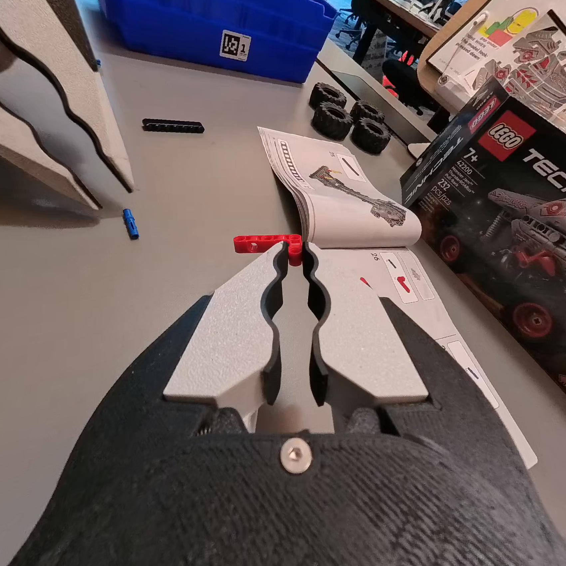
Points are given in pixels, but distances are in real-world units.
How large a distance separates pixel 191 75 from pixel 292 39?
0.525ft

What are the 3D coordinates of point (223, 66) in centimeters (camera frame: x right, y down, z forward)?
(-8.3, -30.8, 36.4)

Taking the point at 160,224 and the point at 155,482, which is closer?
the point at 155,482

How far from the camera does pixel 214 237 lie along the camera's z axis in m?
0.207

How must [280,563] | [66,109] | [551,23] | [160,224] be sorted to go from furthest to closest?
[551,23] → [160,224] → [66,109] → [280,563]

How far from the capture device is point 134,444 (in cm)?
5.8

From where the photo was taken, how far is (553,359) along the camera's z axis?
0.239m

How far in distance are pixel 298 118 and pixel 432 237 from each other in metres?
0.243

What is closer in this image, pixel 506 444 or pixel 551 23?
pixel 506 444

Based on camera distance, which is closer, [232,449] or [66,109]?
[232,449]

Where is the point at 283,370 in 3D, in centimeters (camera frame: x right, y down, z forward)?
(0.1, 5.3, 17.1)

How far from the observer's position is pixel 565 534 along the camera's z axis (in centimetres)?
17.2

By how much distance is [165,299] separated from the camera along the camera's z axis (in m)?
0.171

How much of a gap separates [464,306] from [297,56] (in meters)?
0.423

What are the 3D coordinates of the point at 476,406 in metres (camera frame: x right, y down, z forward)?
(0.045, 0.028, 0.061)

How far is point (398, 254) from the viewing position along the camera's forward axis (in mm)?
263

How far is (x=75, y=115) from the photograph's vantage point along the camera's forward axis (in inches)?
5.83

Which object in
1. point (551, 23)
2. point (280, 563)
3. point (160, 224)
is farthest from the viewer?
point (551, 23)

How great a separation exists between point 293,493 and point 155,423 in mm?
33

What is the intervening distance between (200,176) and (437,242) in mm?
257

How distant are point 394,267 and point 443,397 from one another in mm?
205

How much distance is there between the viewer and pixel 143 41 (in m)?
0.307

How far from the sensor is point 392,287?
0.237m
